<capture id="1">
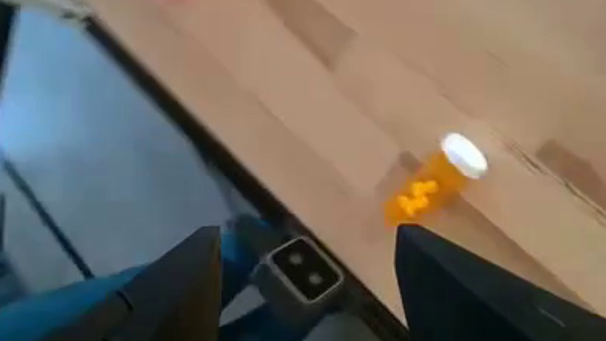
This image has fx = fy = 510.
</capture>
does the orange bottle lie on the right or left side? right
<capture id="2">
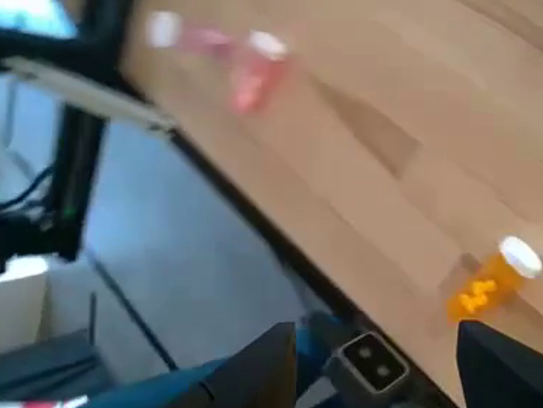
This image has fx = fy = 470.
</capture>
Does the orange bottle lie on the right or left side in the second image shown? right
